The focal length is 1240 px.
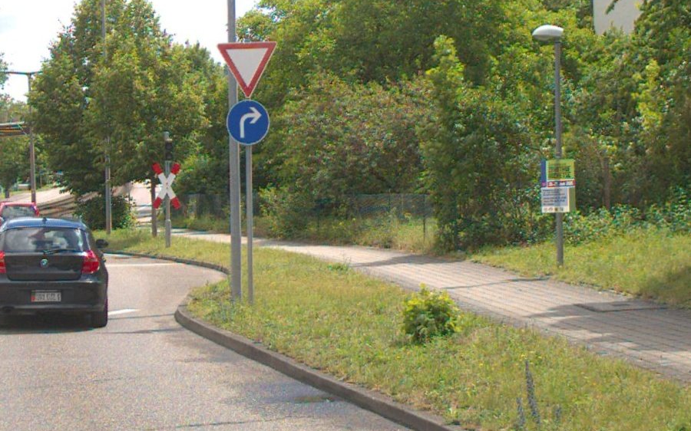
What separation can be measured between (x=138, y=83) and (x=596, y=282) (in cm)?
2149

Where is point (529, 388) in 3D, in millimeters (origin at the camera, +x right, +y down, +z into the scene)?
(1341, 1214, 9323)

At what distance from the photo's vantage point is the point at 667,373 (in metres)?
10.5

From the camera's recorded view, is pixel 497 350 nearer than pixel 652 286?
Yes

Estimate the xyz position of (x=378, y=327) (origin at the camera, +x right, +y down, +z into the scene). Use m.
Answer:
(0.36, 1.19, 13.94)

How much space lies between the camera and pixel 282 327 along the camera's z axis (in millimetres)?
14482

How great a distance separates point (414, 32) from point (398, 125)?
28.7 ft

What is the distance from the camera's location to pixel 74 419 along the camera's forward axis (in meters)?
9.32

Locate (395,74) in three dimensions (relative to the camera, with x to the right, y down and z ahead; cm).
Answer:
(173, -470, 4367)

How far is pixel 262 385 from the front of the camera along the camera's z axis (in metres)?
11.3

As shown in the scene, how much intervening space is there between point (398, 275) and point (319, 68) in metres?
15.2

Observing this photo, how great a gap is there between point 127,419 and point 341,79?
34301 mm

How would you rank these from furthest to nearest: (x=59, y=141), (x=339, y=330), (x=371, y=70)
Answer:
1. (x=59, y=141)
2. (x=371, y=70)
3. (x=339, y=330)

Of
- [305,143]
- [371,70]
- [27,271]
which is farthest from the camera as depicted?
[371,70]

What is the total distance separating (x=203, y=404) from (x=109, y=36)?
3878 cm

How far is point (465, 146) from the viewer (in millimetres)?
26684

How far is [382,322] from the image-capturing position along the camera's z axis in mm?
13886

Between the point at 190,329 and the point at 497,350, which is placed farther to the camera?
the point at 190,329

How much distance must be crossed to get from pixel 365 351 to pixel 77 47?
37264 millimetres

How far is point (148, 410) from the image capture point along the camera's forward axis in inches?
387

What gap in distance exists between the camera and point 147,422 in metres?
9.22

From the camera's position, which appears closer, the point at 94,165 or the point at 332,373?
the point at 332,373

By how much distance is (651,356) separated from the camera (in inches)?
452
